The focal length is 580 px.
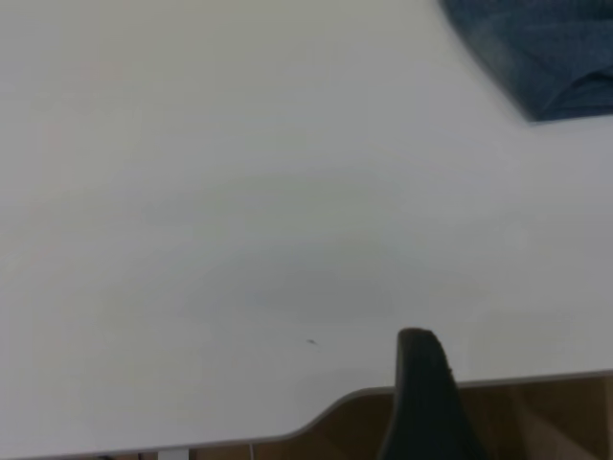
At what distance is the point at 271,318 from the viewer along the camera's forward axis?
1.327 feet

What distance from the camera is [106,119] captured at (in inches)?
19.59

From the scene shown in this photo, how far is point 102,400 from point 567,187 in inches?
14.44

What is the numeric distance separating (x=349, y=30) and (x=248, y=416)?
36.2 cm

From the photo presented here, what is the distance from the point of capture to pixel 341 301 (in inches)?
16.14

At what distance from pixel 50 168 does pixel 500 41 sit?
1.269ft

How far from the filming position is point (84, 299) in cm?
41.7

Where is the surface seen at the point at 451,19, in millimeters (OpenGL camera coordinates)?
(126, 198, -537)

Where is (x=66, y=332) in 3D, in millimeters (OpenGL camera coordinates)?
(-168, -65, -404)

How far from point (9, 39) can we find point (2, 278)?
25.4cm

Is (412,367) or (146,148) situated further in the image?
(146,148)

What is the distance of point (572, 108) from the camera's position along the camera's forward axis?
46.9cm

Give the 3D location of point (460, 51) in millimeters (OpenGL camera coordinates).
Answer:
(132, 168, -533)

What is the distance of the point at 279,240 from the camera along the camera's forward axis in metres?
0.438

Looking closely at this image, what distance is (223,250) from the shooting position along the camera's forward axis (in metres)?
0.434

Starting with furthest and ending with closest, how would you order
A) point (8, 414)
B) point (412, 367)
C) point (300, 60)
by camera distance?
point (300, 60)
point (8, 414)
point (412, 367)

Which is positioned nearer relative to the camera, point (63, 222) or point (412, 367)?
point (412, 367)

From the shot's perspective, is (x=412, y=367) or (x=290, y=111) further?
(x=290, y=111)

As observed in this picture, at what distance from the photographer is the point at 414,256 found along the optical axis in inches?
16.83

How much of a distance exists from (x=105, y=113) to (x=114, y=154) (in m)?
0.045

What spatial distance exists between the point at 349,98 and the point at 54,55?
272 millimetres

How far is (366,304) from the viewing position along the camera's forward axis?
40.8 centimetres

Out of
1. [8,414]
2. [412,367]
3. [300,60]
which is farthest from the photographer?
[300,60]
